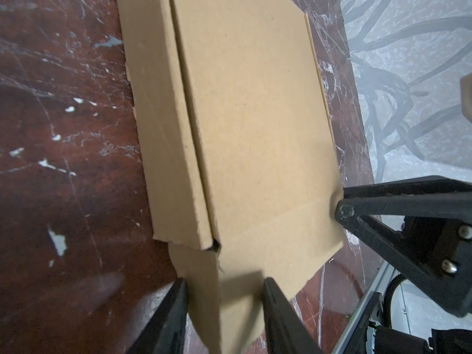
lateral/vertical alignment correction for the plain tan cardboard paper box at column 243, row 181 Right: 0.4 in, up: 1.8 in
